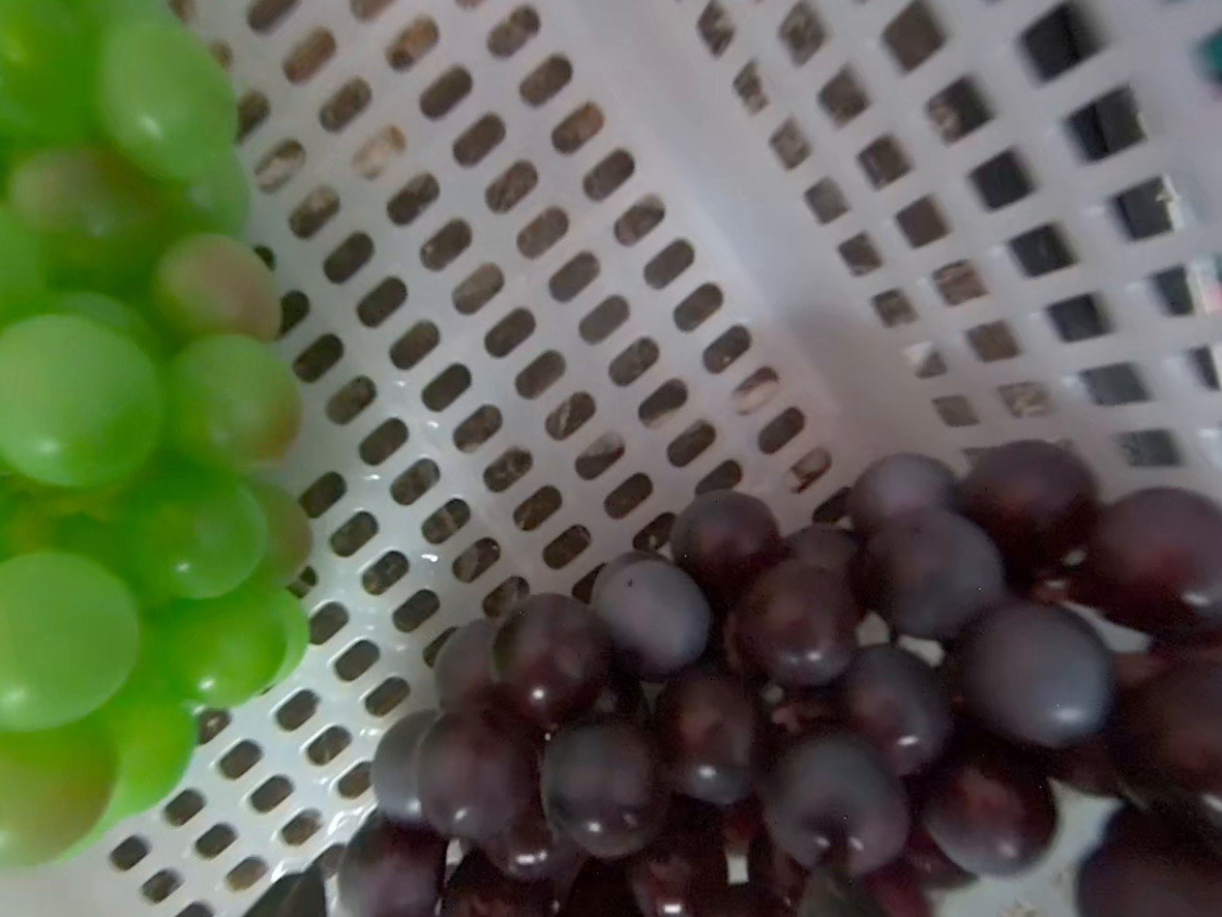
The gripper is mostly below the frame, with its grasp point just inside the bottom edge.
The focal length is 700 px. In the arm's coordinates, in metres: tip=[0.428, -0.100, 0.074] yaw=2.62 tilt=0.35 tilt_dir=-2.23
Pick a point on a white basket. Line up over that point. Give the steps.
White basket: at (548, 66)
Going straight down, the gripper lands at: (556, 850)
Gap right in the image ≈ 0.000 m
Gap up in the image ≈ 0.123 m
Image right, in the arm's axes = (cos(yaw), sin(yaw)) = (cos(2.62), sin(2.62)) = (-0.867, 0.498)
Image up, in the arm's axes = (-sin(yaw), cos(yaw)) = (-0.498, -0.867)
Move = gap right × image right + gap up × image up = 0.000 × (-0.867, 0.498) + 0.123 × (-0.498, -0.867) = (-0.061, -0.107) m
Target = tip + move = (0.428, -0.100) + (-0.061, -0.107) = (0.367, -0.207) m
Length of the move = √((-0.061)² + (-0.107)²) = 0.123 m
Lined up before moving (within 0.02 m)? 0.123 ≥ 0.02, so no
